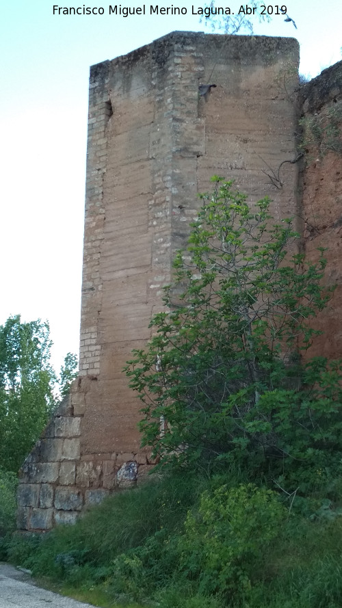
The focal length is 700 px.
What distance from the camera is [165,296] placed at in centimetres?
821

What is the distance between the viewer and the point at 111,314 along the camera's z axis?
9.11 meters

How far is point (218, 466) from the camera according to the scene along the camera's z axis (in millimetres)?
6840

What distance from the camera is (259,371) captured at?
23.5 ft

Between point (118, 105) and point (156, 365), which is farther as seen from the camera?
point (118, 105)

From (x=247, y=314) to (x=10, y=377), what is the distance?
18.6 m

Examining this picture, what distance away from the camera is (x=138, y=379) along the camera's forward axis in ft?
24.1

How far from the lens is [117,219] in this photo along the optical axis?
939cm

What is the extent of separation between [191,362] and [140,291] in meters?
1.98

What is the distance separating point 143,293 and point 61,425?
2037mm

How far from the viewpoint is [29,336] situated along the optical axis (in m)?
25.3

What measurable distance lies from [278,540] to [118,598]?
56.9 inches

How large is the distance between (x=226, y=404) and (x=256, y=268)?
1523 millimetres

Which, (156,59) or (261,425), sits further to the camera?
(156,59)

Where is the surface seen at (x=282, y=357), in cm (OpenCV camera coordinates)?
(129, 61, 807)

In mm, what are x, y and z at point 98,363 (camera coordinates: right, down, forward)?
(-929, 766, 9031)

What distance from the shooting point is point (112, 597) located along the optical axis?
5871 millimetres

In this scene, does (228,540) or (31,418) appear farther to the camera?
(31,418)

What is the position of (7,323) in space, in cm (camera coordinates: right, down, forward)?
(-592, 72, 2544)

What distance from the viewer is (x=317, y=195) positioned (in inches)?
348

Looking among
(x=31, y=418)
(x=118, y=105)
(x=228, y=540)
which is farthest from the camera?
(x=31, y=418)

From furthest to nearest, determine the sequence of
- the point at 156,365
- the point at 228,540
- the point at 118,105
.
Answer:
the point at 118,105 → the point at 156,365 → the point at 228,540

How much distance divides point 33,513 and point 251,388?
394 cm
